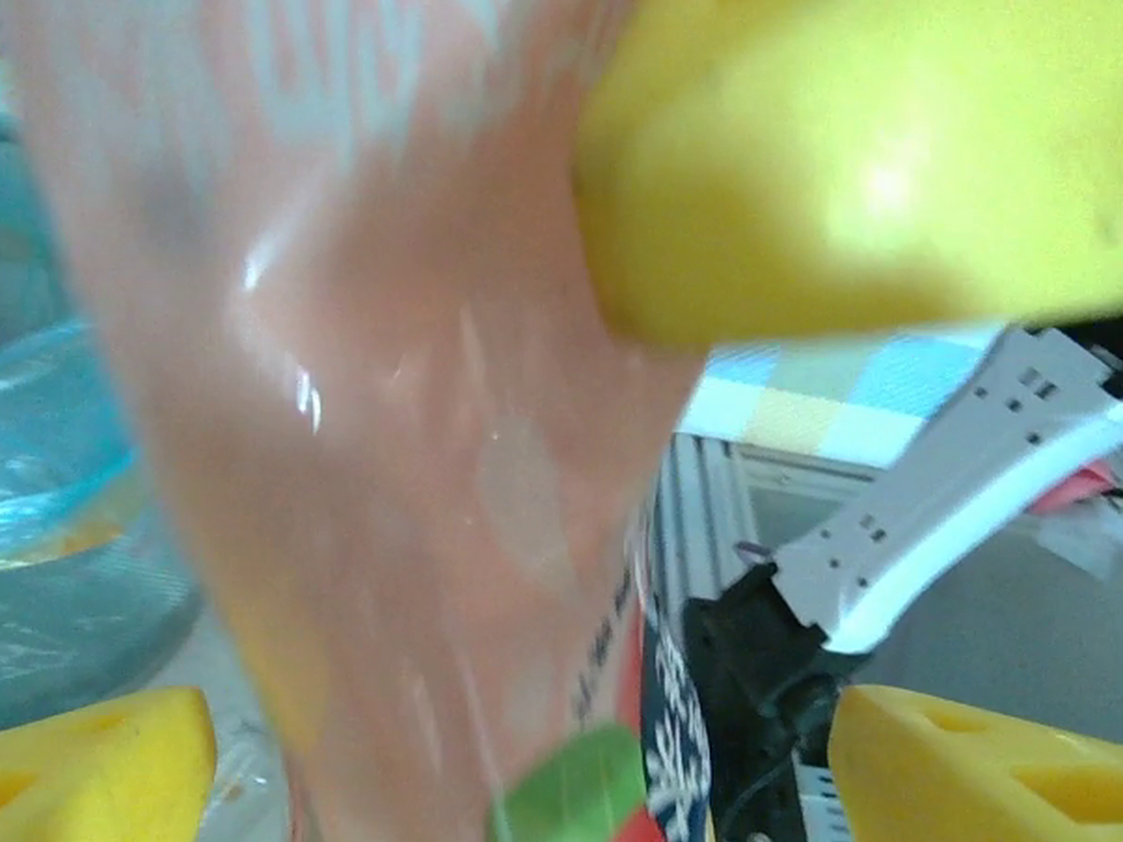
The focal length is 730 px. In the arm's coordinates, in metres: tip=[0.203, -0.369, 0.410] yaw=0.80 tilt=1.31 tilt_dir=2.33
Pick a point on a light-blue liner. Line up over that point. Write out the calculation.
Light-blue liner: at (25, 541)
Where the gripper would land: (522, 726)
Error right in the picture: about -0.186 m
Error up in the picture: about 0.160 m
Picture right, in the arm's axes = (cos(yaw), sin(yaw)) = (cos(0.80), sin(0.80)) = (0.697, 0.717)
Picture up, in the arm's axes = (-sin(yaw), cos(yaw)) = (-0.717, 0.697)
Move = error right * picture right + error up * picture up = -0.186 * (0.697, 0.717) + 0.160 * (-0.717, 0.697) = (-0.244, -0.022) m
Target = tip + move = (0.203, -0.369) + (-0.244, -0.022) = (-0.041, -0.391) m
Length of the move = sqrt((-0.244)^2 + (-0.022)^2) = 0.245 m
Lined up already (within 0.02 m)? 0.245 >= 0.02, so no
